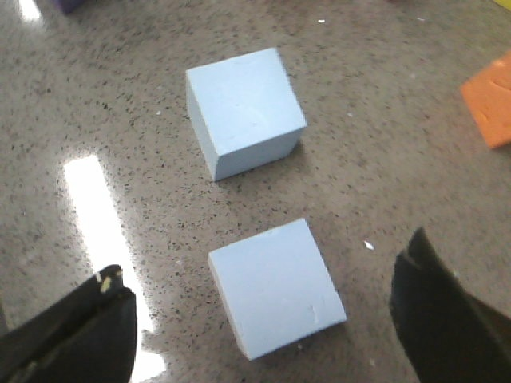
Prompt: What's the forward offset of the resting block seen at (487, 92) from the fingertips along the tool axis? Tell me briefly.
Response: 9 inches in the pointing direction.

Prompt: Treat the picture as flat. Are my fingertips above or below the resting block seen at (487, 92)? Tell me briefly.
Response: In the picture, the fingertips are below the resting block seen at (487, 92).

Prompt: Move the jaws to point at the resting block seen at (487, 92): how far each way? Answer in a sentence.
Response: The move is 7 inches right and 1 inch up.

